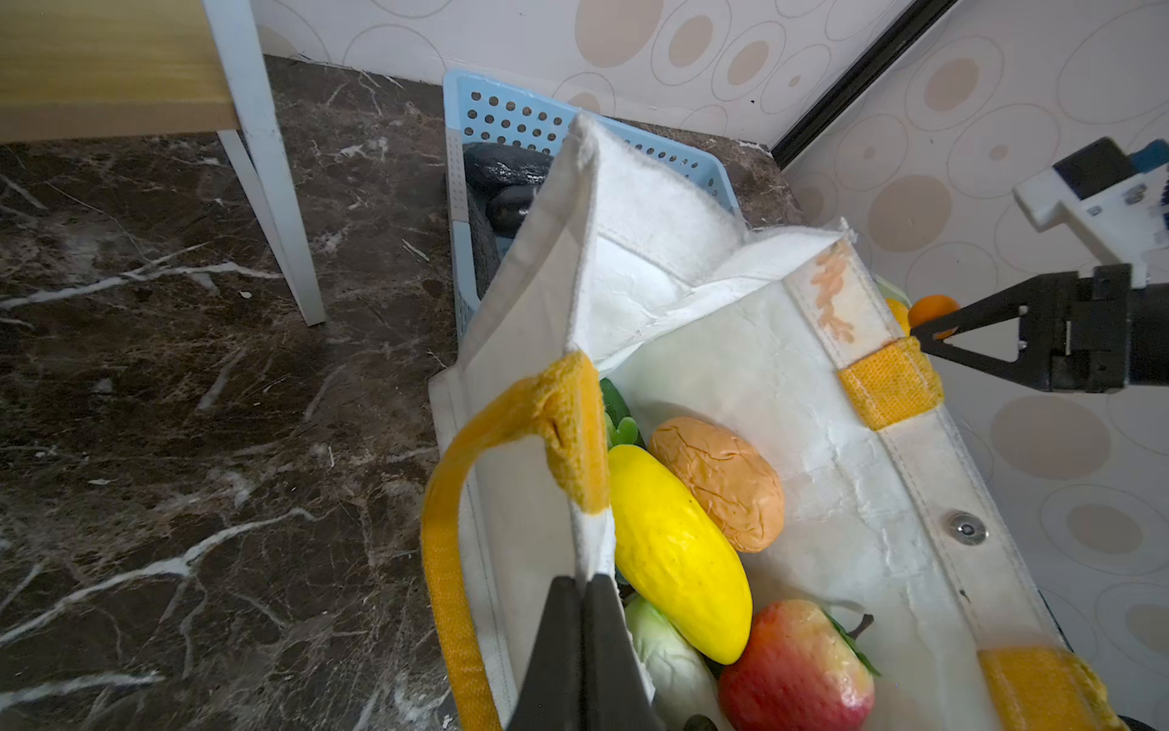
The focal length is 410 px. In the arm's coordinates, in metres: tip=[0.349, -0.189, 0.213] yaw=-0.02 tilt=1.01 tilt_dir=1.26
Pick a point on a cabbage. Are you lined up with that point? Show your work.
Cabbage: pixel (684, 681)
Where the gripper would land if lowered straight down: (440, 598)
Gap right in the picture ≈ 0.118 m
Gap up in the picture ≈ -0.037 m
Picture right, in the arm's axes = (cos(yaw), sin(yaw)) = (cos(-0.02), sin(-0.02)) = (1.000, -0.020)
Picture up, in the arm's axes = (-sin(yaw), cos(yaw)) = (0.020, 1.000)
Move = gap right × picture right + gap up × picture up = 0.118 × (1.000, -0.020) + (-0.037) × (0.020, 1.000) = (0.117, -0.039) m
New position = tip + move = (0.349, -0.189) + (0.117, -0.039) = (0.466, -0.228) m
Length of the move = √(0.117² + (-0.039)²) = 0.123 m
Lined up (within 0.02 m)? 0.123 ≥ 0.02, so no
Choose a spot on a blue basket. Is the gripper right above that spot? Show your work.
Blue basket: pixel (493, 110)
Where the gripper would land if lowered straight down: (440, 598)
Gap right in the picture ≈ -0.018 m, after correcting for the viewing angle (in raw pixels, the point is right of the landing spot)
Gap up in the picture ≈ 0.360 m
Picture right, in the arm's axes = (cos(yaw), sin(yaw)) = (cos(-0.02), sin(-0.02)) = (1.000, -0.020)
Picture up, in the arm's axes = (-sin(yaw), cos(yaw)) = (0.020, 1.000)
Move = gap right × picture right + gap up × picture up = -0.018 × (1.000, -0.020) + 0.360 × (0.020, 1.000) = (-0.011, 0.360) m
New position = tip + move = (0.349, -0.189) + (-0.011, 0.360) = (0.338, 0.171) m
Length of the move = √((-0.011)² + 0.360²) = 0.360 m
Lined up (within 0.02 m)? 0.360 ≥ 0.02, so no
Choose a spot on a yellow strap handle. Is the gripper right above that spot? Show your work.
Yellow strap handle: pixel (554, 404)
Where the gripper would land if lowered straight down: (440, 598)
Gap right in the picture ≈ -0.014 m, after correcting for the viewing angle (in raw pixels, the point is right of the landing spot)
Gap up in the picture ≈ 0.037 m
Picture right, in the arm's axes = (cos(yaw), sin(yaw)) = (cos(-0.02), sin(-0.02)) = (1.000, -0.020)
Picture up, in the arm's axes = (-sin(yaw), cos(yaw)) = (0.020, 1.000)
Move = gap right × picture right + gap up × picture up = -0.014 × (1.000, -0.020) + 0.037 × (0.020, 1.000) = (-0.013, 0.037) m
New position = tip + move = (0.349, -0.189) + (-0.013, 0.037) = (0.336, -0.152) m
Length of the move = √((-0.013)² + 0.037²) = 0.039 m
Lined up (within 0.02 m)? 0.039 ≥ 0.02, so no
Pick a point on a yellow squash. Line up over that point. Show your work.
Yellow squash: pixel (679, 565)
Where the gripper would land if lowered straight down: (440, 598)
Gap right in the picture ≈ 0.094 m
Gap up in the picture ≈ 0.014 m
Picture right, in the arm's axes = (cos(yaw), sin(yaw)) = (cos(-0.02), sin(-0.02)) = (1.000, -0.020)
Picture up, in the arm's axes = (-sin(yaw), cos(yaw)) = (0.020, 1.000)
Move = gap right × picture right + gap up × picture up = 0.094 × (1.000, -0.020) + 0.014 × (0.020, 1.000) = (0.094, 0.012) m
New position = tip + move = (0.349, -0.189) + (0.094, 0.012) = (0.443, -0.177) m
Length of the move = √(0.094² + 0.012²) = 0.095 m
Lined up before moving (within 0.02 m)? 0.095 ≥ 0.02, so no
